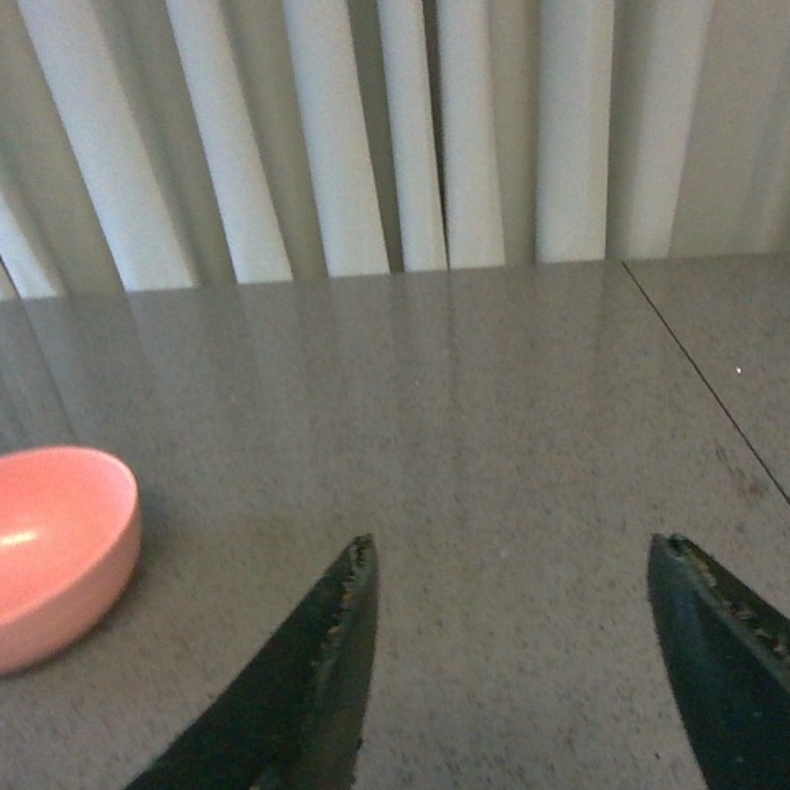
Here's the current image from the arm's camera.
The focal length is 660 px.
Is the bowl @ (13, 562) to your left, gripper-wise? Yes
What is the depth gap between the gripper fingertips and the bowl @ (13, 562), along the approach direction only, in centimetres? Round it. 19 cm
